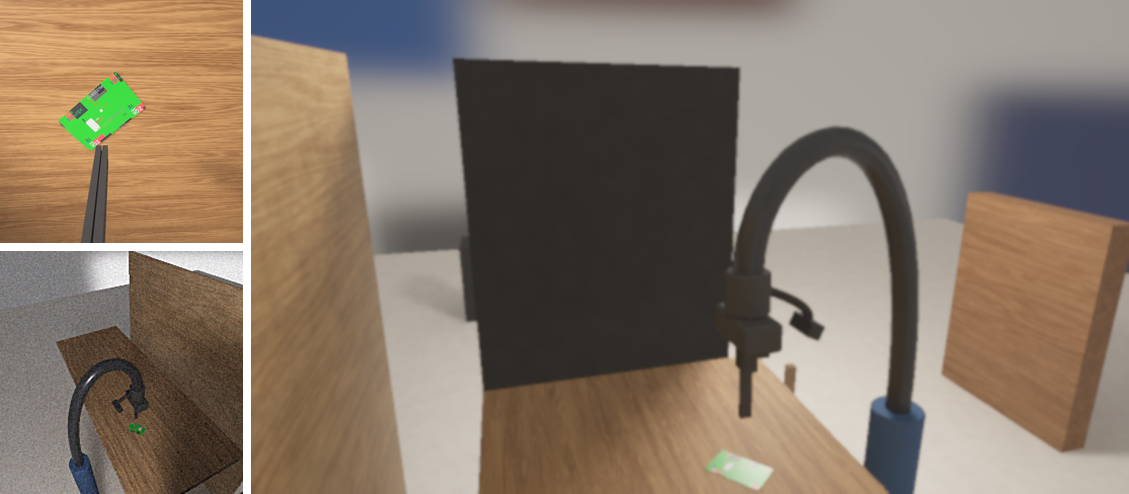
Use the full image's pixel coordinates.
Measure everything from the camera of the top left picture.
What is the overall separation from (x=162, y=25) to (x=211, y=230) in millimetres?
319

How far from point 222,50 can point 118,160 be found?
0.169 metres

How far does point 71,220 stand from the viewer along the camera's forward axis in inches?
11.37

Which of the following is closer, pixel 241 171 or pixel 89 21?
pixel 89 21

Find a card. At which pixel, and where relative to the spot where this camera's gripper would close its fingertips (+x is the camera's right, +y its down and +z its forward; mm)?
(102, 112), offset (-8, -35, 79)

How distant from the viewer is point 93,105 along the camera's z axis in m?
0.216

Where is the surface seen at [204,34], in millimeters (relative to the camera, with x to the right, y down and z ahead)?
(81, -85, 197)

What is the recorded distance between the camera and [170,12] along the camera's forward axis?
0.186 meters

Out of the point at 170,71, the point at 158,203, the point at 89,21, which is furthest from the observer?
the point at 158,203

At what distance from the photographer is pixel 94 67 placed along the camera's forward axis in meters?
0.200

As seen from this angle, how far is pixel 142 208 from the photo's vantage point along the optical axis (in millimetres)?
291

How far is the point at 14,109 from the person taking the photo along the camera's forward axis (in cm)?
21.0

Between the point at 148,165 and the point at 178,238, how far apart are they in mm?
163

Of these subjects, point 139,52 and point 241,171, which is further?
point 241,171

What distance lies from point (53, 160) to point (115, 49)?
0.496ft

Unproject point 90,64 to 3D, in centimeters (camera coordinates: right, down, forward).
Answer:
(-3.2, -5.8, 19.8)

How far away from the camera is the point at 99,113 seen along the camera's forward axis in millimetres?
221

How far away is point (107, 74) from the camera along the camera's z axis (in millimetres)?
204
